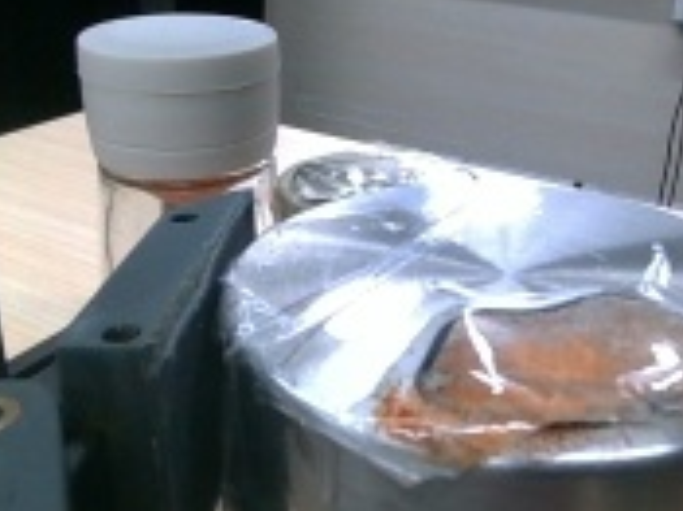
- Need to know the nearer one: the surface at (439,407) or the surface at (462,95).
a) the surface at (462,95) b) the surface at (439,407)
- b
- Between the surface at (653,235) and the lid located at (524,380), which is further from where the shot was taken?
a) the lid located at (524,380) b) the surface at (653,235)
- b
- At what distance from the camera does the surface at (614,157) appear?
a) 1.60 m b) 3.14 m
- a
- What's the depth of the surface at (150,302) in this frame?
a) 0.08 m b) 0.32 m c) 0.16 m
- a
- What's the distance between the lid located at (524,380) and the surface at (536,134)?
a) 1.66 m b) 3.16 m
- a
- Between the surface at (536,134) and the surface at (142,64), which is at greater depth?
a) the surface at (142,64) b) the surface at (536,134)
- b
